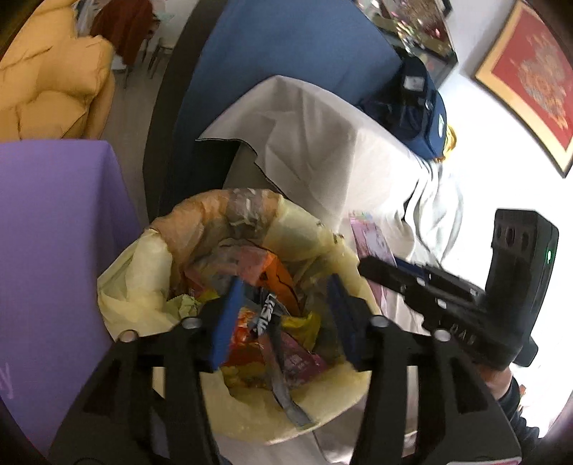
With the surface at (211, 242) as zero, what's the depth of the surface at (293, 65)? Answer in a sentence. The surface at (293, 65) is farther by 6.8 in.
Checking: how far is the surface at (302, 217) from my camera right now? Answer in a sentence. The camera is 9.7 in from the surface at (302, 217).
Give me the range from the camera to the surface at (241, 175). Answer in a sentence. Its depth is about 19.6 in.
